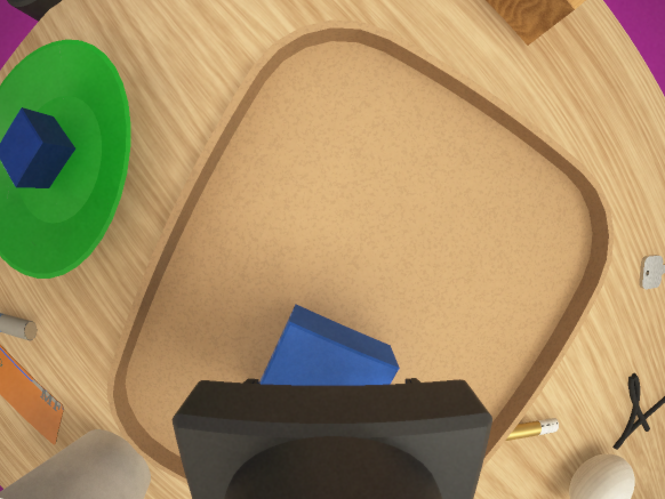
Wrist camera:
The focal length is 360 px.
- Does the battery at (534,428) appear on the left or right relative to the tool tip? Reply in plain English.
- The battery at (534,428)? right.
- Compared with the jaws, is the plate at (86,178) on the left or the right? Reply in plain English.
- For the plate, it's left.
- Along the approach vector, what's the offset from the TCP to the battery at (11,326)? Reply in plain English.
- Still 0.028 metres.
